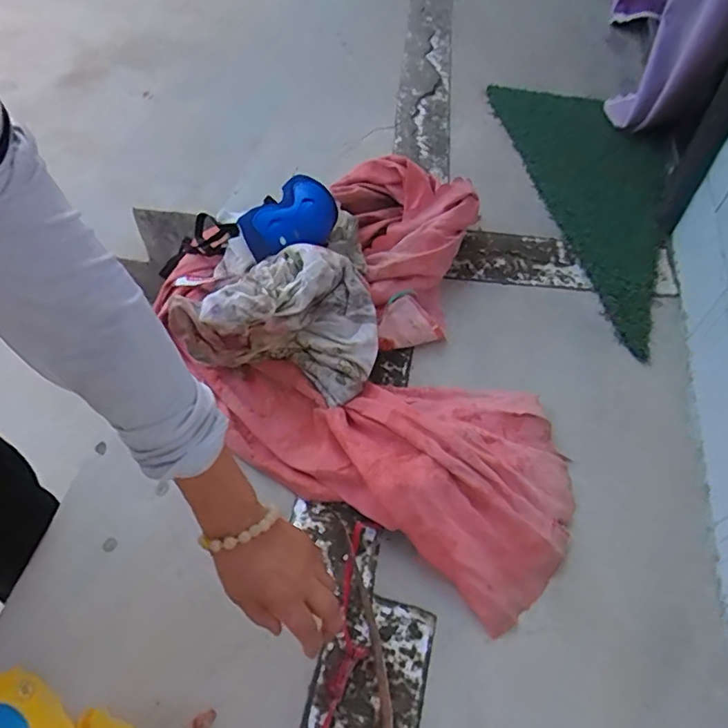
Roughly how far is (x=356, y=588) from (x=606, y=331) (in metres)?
0.491

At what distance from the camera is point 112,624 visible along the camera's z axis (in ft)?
1.779

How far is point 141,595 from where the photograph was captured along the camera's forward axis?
557mm

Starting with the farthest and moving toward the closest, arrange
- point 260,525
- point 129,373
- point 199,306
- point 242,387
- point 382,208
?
point 382,208
point 242,387
point 199,306
point 260,525
point 129,373

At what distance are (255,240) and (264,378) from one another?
0.174 m

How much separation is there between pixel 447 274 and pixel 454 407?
25.7 cm

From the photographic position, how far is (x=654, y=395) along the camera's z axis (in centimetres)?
68.4

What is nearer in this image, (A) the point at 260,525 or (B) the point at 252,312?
(A) the point at 260,525

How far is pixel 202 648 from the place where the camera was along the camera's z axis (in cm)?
52.6

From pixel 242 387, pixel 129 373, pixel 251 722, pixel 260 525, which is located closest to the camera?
pixel 129 373

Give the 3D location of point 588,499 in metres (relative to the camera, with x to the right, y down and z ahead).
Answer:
(0.257, 0.154, 0.607)

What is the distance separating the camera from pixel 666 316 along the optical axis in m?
0.754

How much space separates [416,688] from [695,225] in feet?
2.354

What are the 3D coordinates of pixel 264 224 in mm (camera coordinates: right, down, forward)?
(-124, -173, 660)

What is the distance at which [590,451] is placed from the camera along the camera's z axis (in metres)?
0.654

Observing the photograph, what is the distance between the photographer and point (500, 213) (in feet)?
3.218

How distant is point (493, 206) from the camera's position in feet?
3.242

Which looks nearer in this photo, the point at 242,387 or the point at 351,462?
the point at 351,462

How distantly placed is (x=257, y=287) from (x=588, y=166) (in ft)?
2.264

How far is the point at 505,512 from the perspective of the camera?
1.794 ft

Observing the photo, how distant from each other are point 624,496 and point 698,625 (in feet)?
0.460

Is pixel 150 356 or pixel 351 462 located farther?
pixel 351 462

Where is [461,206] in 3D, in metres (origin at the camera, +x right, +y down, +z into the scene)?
(0.140, -0.226, 0.763)
